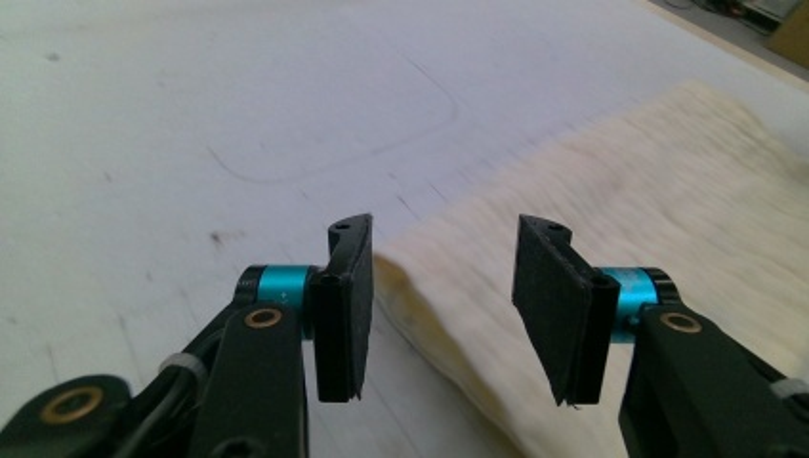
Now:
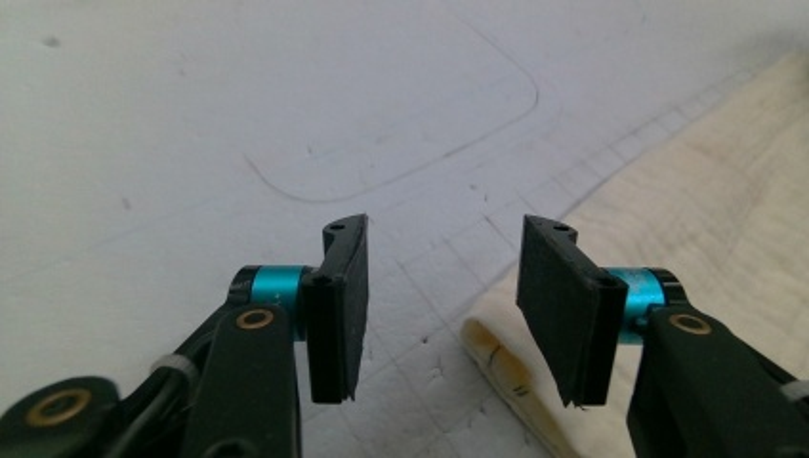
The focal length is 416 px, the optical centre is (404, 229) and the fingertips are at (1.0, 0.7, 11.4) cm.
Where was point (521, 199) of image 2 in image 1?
[431, 186]
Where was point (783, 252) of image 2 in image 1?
[627, 226]
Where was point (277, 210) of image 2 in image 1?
[231, 187]
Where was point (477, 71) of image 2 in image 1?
[407, 91]
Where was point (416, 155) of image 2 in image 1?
[348, 151]
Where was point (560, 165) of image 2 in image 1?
[465, 162]
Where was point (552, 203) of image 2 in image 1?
[456, 190]
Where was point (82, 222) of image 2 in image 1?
[72, 189]
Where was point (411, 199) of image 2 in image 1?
[340, 182]
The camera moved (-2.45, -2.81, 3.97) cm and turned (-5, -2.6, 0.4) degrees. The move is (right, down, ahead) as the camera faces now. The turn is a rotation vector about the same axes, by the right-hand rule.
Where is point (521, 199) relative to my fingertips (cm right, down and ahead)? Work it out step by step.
In image 1: (431, 186)
Lens distortion: small
Without the rotation = (431, 186) rotated by (5, 2.6, -0.4) degrees = (450, 148)
Parallax in x = 450 - 521 = -71 px
Pixels from centre = 450 - 404 = 46 px
Depth = (focal length · move right - pixels from centre · move ahead) / parallax = (416 · (-2.45) - 46 · 3.97) / (-71) = (-1019.2 - 182.62) / (-71) = -1201.82 / (-71) = 16.9 cm
Right of the camera = (x - centre x) · depth / focal length = (521 - 404) · 16.9 / 416 = 4.8 cm
Down from the camera = (y - centre y) · depth / focal length = (199 - 229) · 16.9 / 416 = -1.2 cm
Offset = (right, down, depth) - fingertips = (4.8, -1.2, 16.9) - (1.0, 0.7, 11.4) = (3.8, -1.9, 5.5) cm
Between the fingers? no
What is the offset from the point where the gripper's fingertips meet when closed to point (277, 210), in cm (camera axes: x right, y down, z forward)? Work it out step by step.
In image 1: (231, 187)
Lens distortion: small
Without the rotation = (231, 187) rotated by (5, 2.6, -0.4) degrees = (250, 152)
Parallax in y = 152 - 210 = -58 px
Pixels from centre = 152 - 229 = -77 px
Depth = (focal length · move down - pixels from centre · move ahead) / parallax = (416 · (-2.81) - (-77) · 3.97) / (-58) = (-1168.96 - (-305.69)) / (-58) = -863.27 / (-58) = 14.9 cm
Right of the camera = (x - centre x) · depth / focal length = (277 - 404) · 14.9 / 416 = -4.5 cm
Down from the camera = (y - centre y) · depth / focal length = (210 - 229) · 14.9 / 416 = -0.7 cm
Offset = (right, down, depth) - fingertips = (-4.5, -0.7, 14.9) - (1.0, 0.7, 11.4) = (-5.5, -1.4, 3.5) cm
Between the fingers? no
